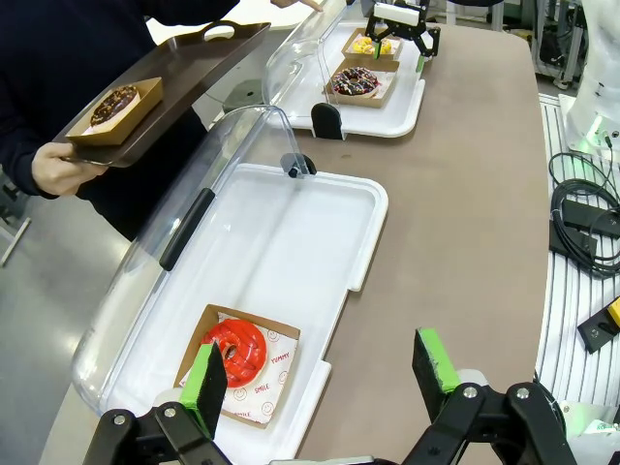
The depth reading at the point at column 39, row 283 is 77.0 inches.
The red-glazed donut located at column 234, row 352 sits 16.4 inches from the camera.
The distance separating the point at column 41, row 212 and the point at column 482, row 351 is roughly 128.0 inches.
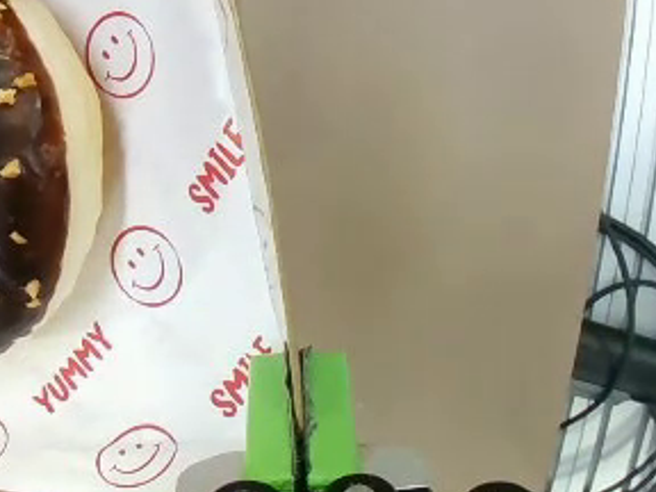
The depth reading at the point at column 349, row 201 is 16.7 inches.
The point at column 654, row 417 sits 21.1 inches from the camera.
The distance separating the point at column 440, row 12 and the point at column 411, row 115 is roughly 2.1 inches.
